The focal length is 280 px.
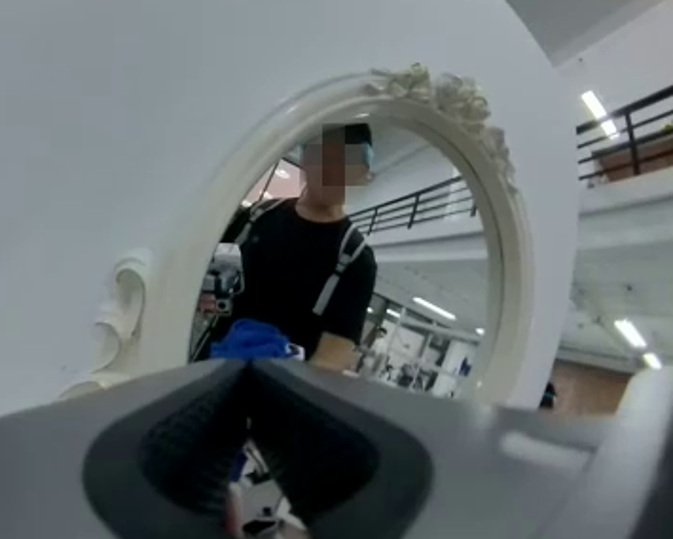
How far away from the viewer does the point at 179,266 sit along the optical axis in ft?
0.823

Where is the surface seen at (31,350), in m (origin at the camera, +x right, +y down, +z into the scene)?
(-0.327, 0.112, 0.204)

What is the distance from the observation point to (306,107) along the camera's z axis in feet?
0.968

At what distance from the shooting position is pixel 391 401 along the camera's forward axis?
0.087m

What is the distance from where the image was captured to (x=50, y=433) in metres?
0.041

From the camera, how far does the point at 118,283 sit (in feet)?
0.734

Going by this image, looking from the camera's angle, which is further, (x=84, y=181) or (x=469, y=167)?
(x=469, y=167)

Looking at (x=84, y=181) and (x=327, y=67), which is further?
(x=327, y=67)

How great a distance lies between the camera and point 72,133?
0.704 feet

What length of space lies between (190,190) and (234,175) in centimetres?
4.9

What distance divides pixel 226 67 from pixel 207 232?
21.1 centimetres

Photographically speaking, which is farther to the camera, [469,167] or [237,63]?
[469,167]

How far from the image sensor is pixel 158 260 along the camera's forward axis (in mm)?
242

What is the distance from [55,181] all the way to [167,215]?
0.499 feet

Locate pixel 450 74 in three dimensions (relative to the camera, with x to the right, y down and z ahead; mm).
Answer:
(182, -267, 370)

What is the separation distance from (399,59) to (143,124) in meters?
0.384

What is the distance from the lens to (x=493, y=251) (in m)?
0.490

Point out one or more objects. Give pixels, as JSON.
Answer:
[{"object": "mirror", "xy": [385, 241]}]
